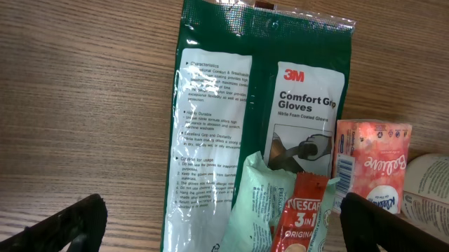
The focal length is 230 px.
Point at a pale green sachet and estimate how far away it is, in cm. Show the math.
Location: (254, 204)
Endpoints: (236, 200), (281, 213)
Size in pixels = sqrt((281 - 236)**2 + (213 - 200)**2) = 47 px
Actual size ~ 3.1 cm
Distance from the camera = focal length * actual size / size in pixels = 230 * 3.1 / 47 = 15.2 cm
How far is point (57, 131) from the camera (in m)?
0.165
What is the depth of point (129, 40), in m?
0.168
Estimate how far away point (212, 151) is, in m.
0.168
